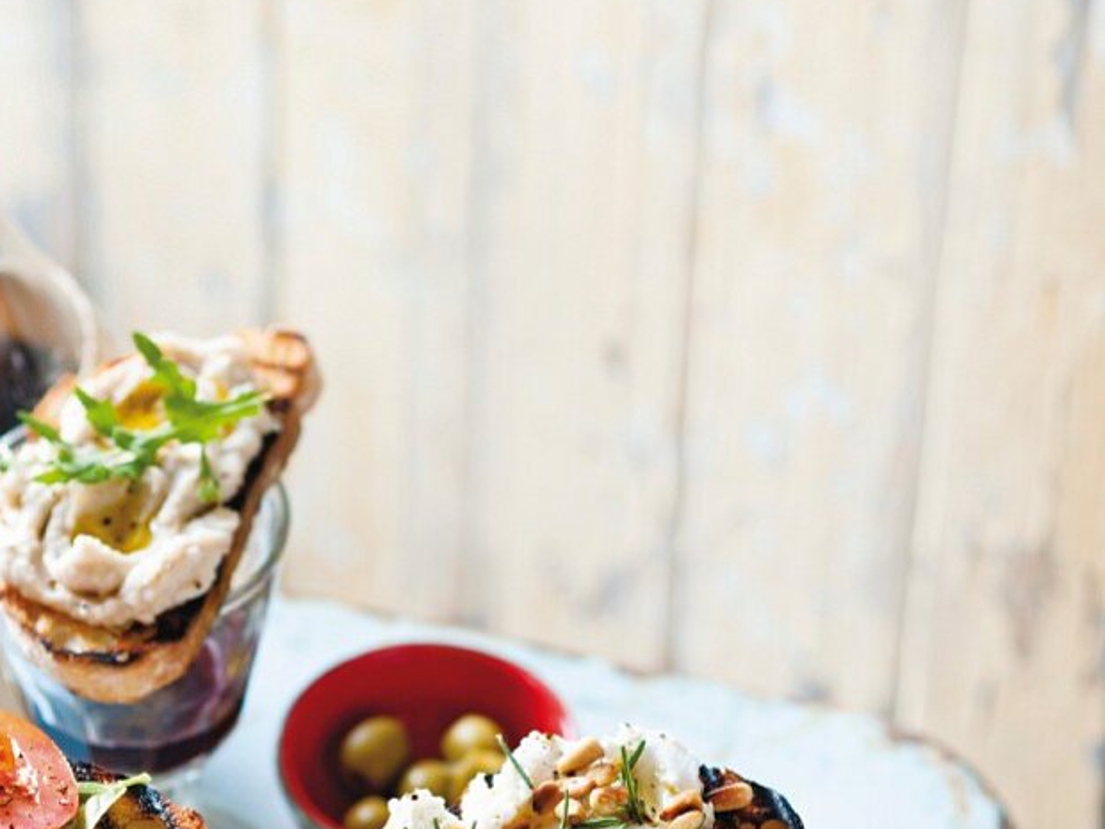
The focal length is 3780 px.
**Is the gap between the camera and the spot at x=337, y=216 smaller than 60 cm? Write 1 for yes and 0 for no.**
0

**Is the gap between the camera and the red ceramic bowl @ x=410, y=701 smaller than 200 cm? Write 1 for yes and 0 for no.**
1

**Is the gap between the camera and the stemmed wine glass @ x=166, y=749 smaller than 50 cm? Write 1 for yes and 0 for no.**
0

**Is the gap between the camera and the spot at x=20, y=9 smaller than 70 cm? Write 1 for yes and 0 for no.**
0

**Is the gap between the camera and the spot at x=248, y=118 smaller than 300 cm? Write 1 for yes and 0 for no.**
1

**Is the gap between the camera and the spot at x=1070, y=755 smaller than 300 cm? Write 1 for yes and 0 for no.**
1

